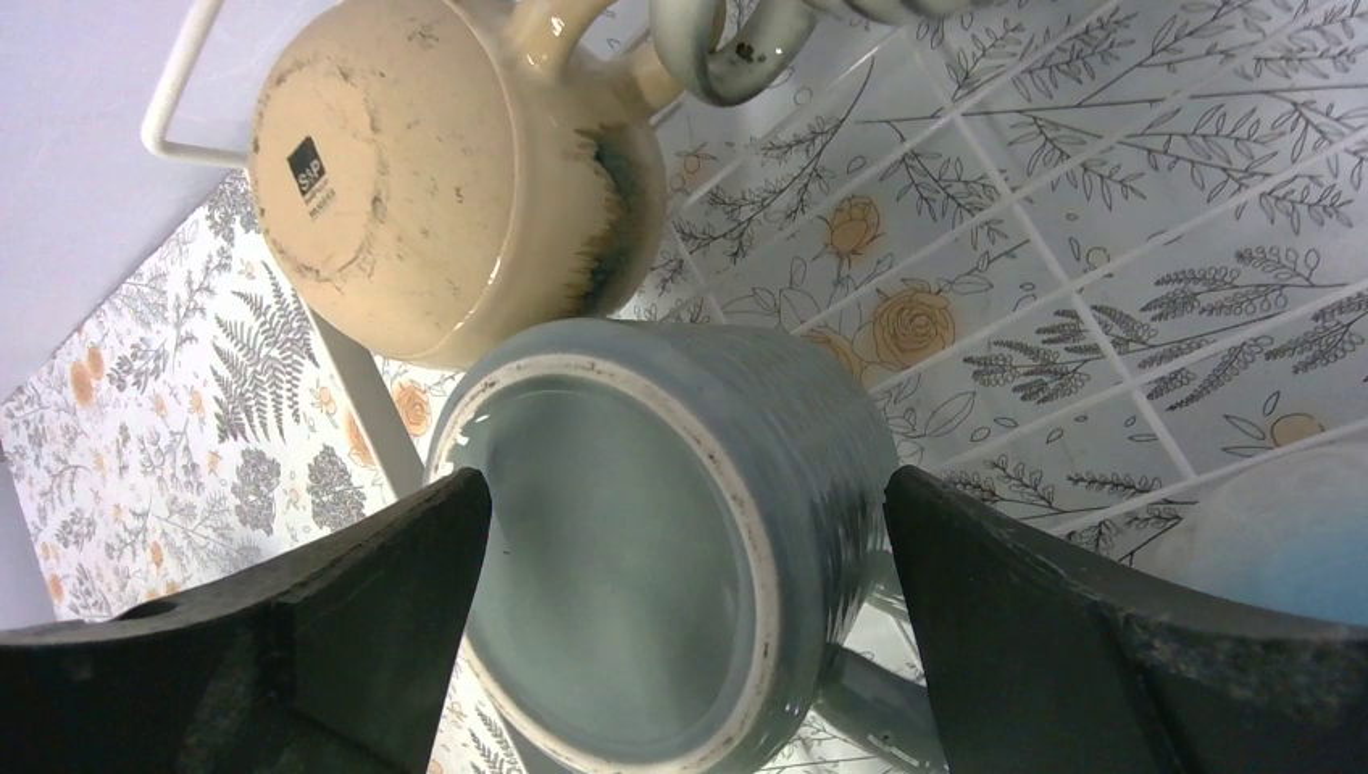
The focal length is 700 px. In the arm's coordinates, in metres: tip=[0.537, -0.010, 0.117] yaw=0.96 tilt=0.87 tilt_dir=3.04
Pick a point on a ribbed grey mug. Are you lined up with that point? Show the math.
Ribbed grey mug: at (681, 452)
Going straight down, the gripper lands at: (686, 480)
Gap right in the picture ≈ 0.011 m
Gap up in the picture ≈ 0.012 m
Picture right, in the arm's axes = (cos(yaw), sin(yaw)) = (cos(0.96), sin(0.96)) = (0.574, 0.819)
Picture up, in the arm's axes = (-sin(yaw), cos(yaw)) = (-0.819, 0.574)
Move = gap right × picture right + gap up × picture up = 0.011 × (0.574, 0.819) + 0.012 × (-0.819, 0.574) = (-0.004, 0.016) m
New position = tip + move = (0.537, -0.010) + (-0.004, 0.016) = (0.533, 0.006) m
Distance to move = √((-0.004)² + 0.016²) = 0.016 m
Lined up (within 0.02 m)? 0.016 < 0.02, so yes
